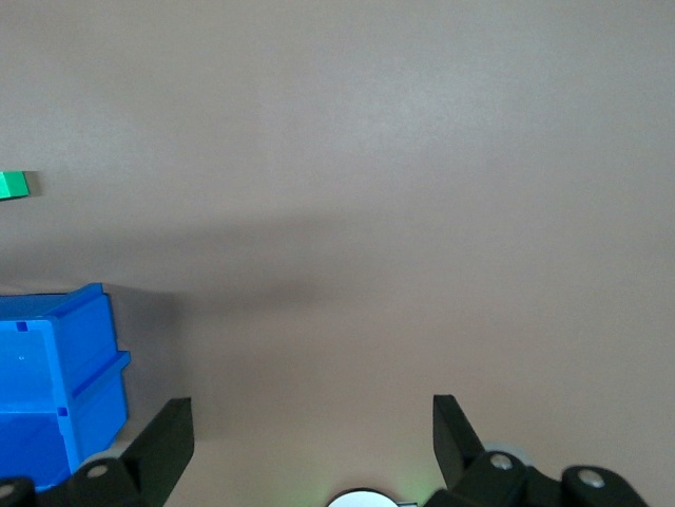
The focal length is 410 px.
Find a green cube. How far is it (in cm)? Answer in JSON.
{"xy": [13, 185], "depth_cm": 56.6}
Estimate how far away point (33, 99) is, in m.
0.568
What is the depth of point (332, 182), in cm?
57.8
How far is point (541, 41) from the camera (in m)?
0.526
